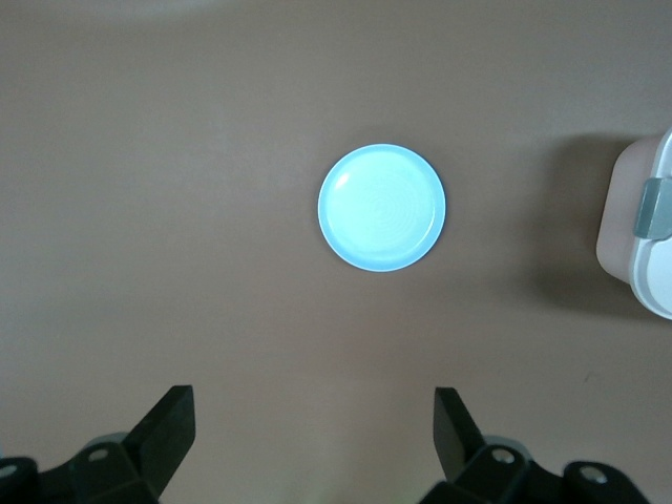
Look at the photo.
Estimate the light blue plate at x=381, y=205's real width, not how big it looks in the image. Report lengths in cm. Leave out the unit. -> 18.5
